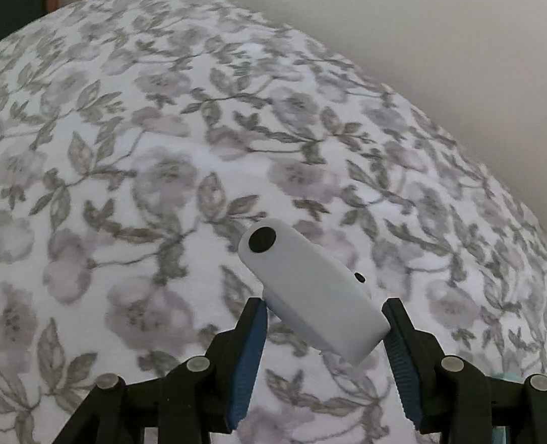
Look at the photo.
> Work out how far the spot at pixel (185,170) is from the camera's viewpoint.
27.9 centimeters
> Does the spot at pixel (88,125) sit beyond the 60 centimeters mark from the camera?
no
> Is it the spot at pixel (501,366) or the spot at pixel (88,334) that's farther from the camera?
the spot at pixel (501,366)
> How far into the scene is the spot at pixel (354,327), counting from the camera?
8.4 centimeters
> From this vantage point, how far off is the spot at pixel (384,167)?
35.2 centimeters
